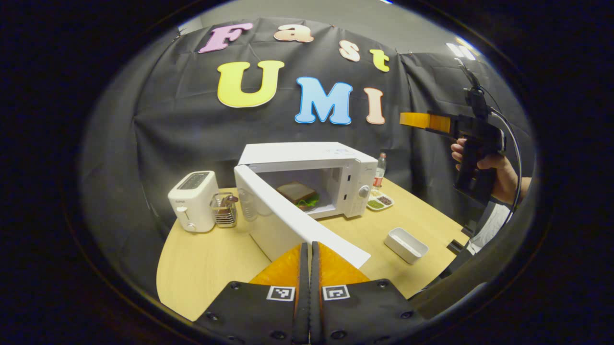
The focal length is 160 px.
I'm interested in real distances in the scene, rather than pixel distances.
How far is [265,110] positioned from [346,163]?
504 mm

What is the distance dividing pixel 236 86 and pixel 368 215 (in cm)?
90.5

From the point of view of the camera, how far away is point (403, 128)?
994mm

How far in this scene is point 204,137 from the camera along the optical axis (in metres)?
0.601

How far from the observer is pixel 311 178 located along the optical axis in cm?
68.3

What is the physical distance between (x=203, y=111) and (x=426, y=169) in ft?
4.903

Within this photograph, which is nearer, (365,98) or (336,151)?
(336,151)

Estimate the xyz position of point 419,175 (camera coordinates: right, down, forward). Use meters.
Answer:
(0.910, -0.004, 1.001)

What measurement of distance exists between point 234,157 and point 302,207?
1.457 ft

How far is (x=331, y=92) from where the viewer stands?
753 mm

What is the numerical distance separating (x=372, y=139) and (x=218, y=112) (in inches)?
37.49

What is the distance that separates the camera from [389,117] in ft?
3.052

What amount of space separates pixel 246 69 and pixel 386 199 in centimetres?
104.1

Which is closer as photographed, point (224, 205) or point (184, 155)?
point (224, 205)

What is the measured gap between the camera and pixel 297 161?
0.421 m

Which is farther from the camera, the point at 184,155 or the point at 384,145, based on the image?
the point at 384,145

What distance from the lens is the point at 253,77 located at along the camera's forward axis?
1.916ft

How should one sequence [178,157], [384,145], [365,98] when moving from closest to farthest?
[178,157]
[365,98]
[384,145]

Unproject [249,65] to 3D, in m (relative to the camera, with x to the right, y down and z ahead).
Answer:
(-0.293, -0.642, 0.544)

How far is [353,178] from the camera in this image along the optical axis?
501mm

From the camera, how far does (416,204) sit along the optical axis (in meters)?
0.655

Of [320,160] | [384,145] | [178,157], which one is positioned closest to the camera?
[320,160]

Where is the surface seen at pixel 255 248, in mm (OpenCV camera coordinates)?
(-156, 253, 402)
